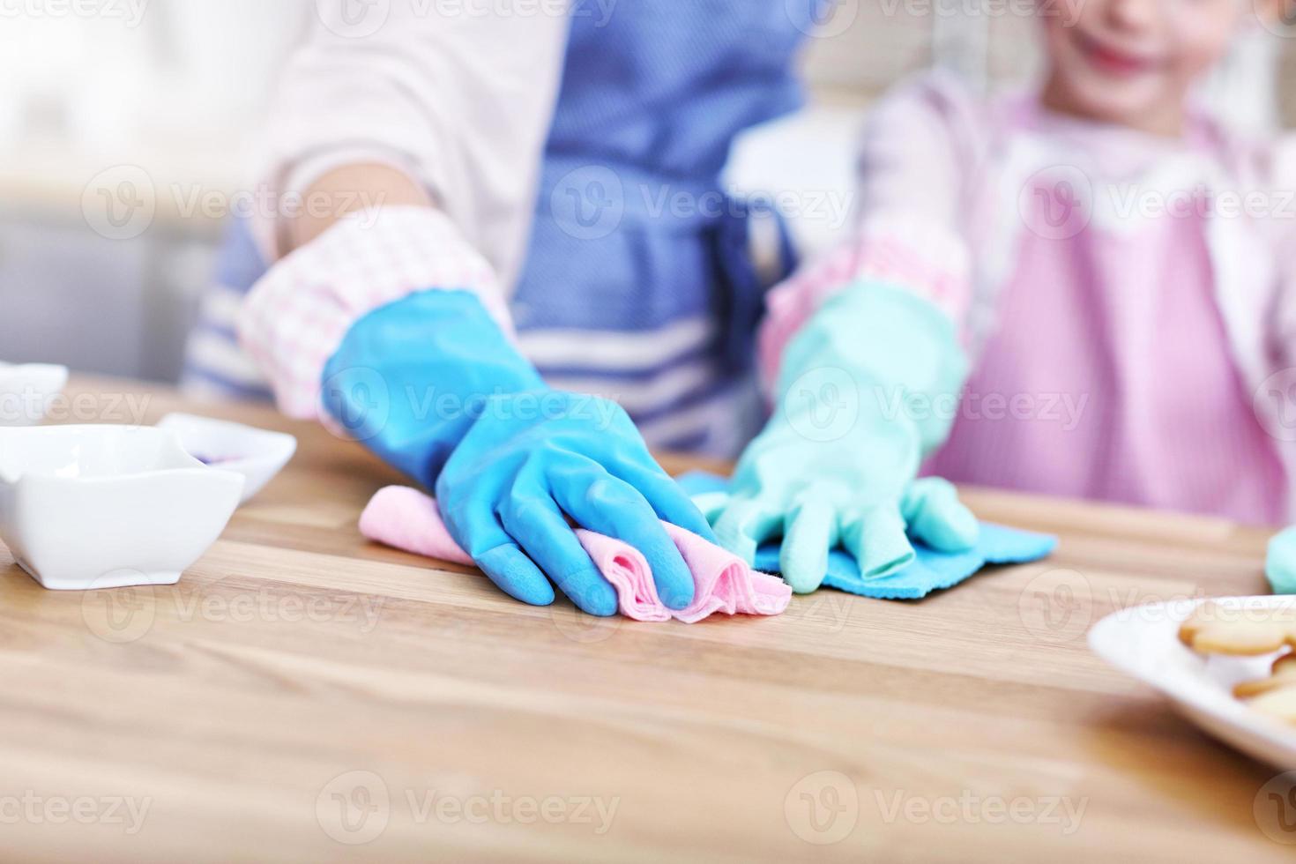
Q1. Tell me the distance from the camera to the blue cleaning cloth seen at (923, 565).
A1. 101.8 cm.

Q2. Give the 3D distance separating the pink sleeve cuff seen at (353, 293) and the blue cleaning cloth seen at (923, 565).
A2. 36.6 cm.

